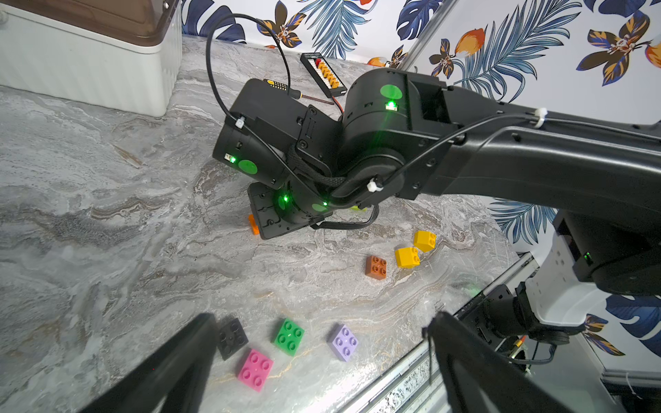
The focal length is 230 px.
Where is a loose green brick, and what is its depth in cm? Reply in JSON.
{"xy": [289, 336], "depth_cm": 31.1}
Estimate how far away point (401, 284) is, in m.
0.442
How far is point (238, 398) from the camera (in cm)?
27.7
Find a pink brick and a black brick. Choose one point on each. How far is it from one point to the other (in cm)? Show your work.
Pink brick: pixel (254, 369), depth ≈ 28.1 cm
Black brick: pixel (232, 338), depth ≈ 28.4 cm
Difference across the image ≈ 4.4 cm
Depth difference = 28.4 - 28.1 = 0.3 cm
Distance = √(difference across the image² + depth difference²) = √(4.4² + 0.3²) = 4.4 cm
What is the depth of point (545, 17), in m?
0.593
